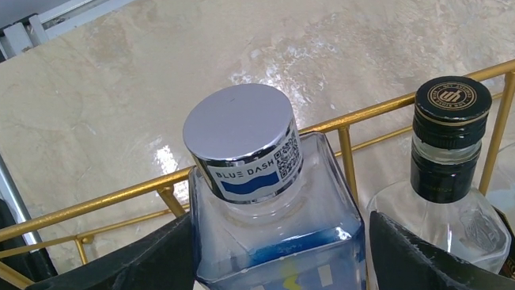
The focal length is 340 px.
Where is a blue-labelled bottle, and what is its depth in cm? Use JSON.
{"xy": [278, 222], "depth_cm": 11.8}
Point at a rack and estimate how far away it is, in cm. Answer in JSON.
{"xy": [511, 66], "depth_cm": 15.3}
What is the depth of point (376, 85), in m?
0.362
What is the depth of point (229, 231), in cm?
11.9
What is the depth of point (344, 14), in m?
0.364
